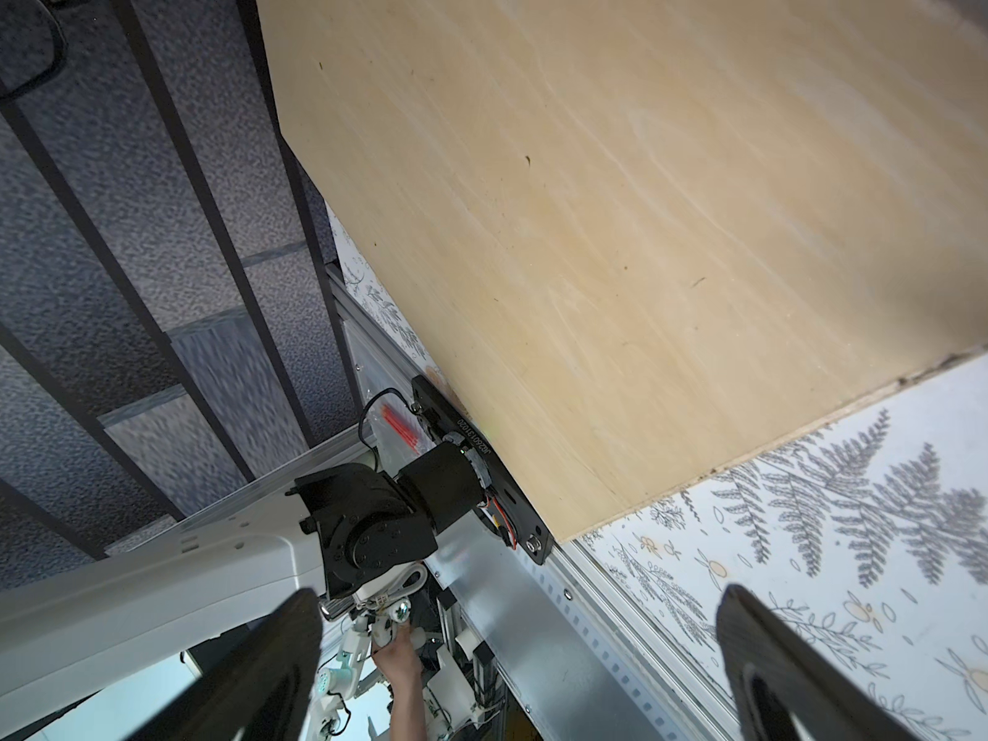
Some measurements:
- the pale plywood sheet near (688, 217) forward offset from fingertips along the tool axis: 8.4 centimetres.
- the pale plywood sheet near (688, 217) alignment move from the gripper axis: 5.7 centimetres to the right, then 6.9 centimetres up.
